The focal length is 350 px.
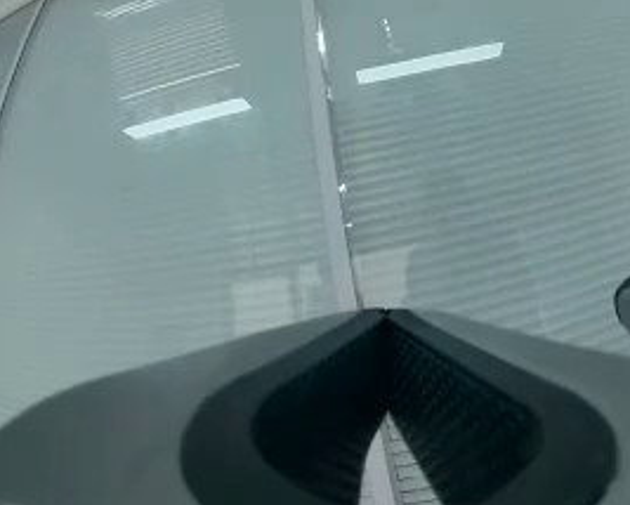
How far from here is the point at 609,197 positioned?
47.8 cm

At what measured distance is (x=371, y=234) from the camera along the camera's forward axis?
58.4 cm

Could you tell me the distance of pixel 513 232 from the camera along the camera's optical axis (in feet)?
1.714

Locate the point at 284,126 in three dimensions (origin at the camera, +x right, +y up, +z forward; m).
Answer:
(-0.063, 0.232, 0.642)

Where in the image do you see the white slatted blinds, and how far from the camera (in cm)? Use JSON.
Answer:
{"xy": [562, 187], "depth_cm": 50.3}

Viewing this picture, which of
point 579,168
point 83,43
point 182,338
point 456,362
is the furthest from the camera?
point 83,43

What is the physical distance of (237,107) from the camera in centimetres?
67.5

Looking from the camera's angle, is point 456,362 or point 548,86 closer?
point 456,362

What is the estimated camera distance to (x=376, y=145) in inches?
23.53

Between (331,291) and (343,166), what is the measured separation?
212mm

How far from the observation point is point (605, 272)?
1.556 feet

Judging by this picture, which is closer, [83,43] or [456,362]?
[456,362]

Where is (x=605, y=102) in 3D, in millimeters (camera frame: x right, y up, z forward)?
(539, 245, 485)

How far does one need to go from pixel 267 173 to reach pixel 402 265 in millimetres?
286

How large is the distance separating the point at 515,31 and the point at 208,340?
0.822 m

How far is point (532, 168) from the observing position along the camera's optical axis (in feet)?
1.706

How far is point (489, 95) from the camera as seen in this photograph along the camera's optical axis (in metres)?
0.549

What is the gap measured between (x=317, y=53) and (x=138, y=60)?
476 millimetres
